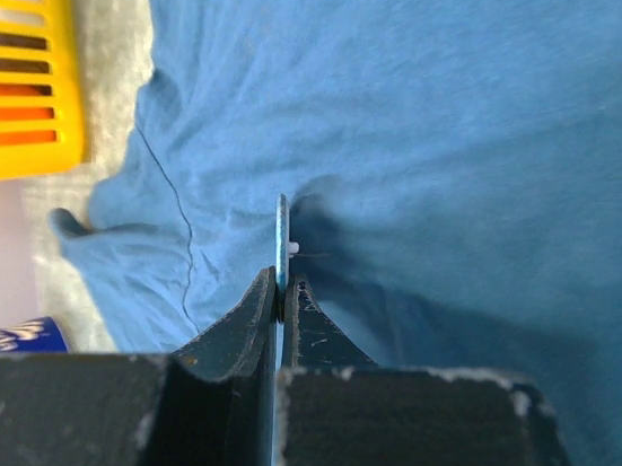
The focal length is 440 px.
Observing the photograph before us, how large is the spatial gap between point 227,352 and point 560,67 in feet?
0.295

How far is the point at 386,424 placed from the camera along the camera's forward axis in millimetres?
31

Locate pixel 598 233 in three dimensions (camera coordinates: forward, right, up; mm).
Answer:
(91, 59, 0)

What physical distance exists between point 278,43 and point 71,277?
0.308 metres

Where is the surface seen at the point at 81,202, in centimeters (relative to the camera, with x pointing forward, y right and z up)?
(32.7, -17.2, 2.3)

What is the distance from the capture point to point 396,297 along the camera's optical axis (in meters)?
0.131

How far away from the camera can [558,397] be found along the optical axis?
0.101 m

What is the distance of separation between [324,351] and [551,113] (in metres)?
0.070

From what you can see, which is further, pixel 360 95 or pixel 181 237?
pixel 181 237

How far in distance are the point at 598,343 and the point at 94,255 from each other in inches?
10.16

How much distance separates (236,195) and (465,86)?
10.2 centimetres

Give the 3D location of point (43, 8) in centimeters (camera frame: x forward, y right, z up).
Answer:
(27.0, -16.8, 14.1)

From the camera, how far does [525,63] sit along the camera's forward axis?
0.322 feet

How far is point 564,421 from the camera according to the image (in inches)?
3.96

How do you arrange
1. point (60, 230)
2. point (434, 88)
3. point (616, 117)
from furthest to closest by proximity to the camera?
point (60, 230) → point (434, 88) → point (616, 117)

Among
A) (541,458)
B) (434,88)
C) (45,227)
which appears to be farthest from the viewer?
(45,227)

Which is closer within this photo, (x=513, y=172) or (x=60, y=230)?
(x=513, y=172)

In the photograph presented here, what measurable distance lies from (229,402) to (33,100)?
29.5 cm

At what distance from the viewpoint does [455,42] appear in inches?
4.29

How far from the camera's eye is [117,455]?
0.097 ft

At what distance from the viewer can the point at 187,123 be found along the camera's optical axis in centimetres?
19.5

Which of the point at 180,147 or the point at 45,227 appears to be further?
the point at 45,227

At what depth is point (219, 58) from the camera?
0.178 metres
